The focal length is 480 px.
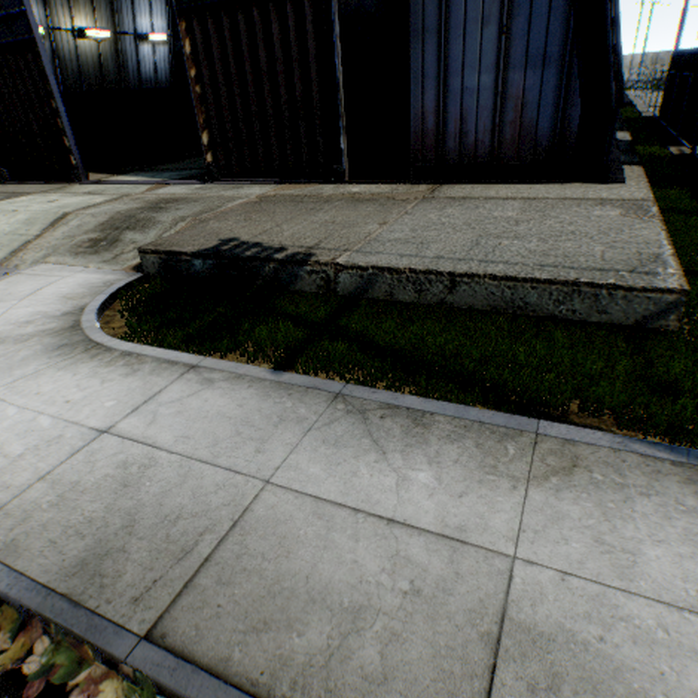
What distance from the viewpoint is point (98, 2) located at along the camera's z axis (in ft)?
86.4

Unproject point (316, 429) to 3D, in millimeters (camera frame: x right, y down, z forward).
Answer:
(-304, 737, 4342)

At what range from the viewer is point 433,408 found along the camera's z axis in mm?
4504

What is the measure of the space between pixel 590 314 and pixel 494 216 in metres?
3.38

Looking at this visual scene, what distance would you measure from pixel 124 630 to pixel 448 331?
4.57 metres

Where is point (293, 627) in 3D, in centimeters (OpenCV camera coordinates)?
(-32, 161, 273)

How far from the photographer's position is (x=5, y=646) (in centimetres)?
291

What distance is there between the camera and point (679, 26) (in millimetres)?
27171

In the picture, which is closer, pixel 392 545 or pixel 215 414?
pixel 392 545

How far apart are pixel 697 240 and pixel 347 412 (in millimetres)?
7420

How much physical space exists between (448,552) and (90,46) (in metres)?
33.5

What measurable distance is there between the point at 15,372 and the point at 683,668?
6.75 meters

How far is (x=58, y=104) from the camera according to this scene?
51.2 feet

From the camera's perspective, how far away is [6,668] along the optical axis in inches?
110

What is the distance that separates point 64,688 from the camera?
270 centimetres

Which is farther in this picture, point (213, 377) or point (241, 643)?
point (213, 377)

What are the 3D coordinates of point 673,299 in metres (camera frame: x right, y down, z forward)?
(3.60, -0.54, 5.38)

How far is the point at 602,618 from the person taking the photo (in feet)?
8.79

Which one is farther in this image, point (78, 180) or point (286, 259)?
point (78, 180)

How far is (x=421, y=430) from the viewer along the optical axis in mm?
4225

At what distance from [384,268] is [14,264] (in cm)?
897

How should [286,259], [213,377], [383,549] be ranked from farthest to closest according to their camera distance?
[286,259] > [213,377] > [383,549]

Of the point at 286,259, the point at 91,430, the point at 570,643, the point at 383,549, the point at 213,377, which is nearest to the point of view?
the point at 570,643
